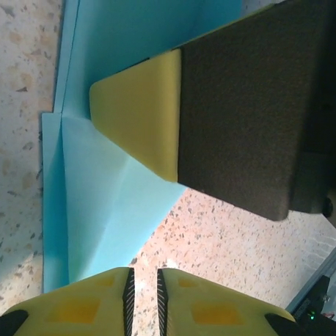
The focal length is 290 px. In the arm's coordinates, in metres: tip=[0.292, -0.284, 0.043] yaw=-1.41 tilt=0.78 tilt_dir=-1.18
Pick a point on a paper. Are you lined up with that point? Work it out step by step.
Paper: pixel (98, 190)
Spot straight below the gripper: (90, 242)
Offset right in the picture: about 0.005 m
Offset up in the picture: about 0.022 m
Picture right, in the arm's axes = (cos(yaw), sin(yaw)) = (cos(-1.41), sin(-1.41)) = (0.160, -0.987)
Picture up, in the arm's axes = (-sin(yaw), cos(yaw)) = (0.987, 0.160)
Move = offset right * picture right + offset up * picture up = 0.005 * (0.160, -0.987) + 0.022 * (0.987, 0.160) = (0.023, -0.001) m
Goal = tip + move = (0.292, -0.284) + (0.023, -0.001) = (0.315, -0.285) m
Distance to move = sqrt(0.023^2 + (-0.001)^2) = 0.023 m
Lined up (within 0.02 m)? 0.023 >= 0.02, so no
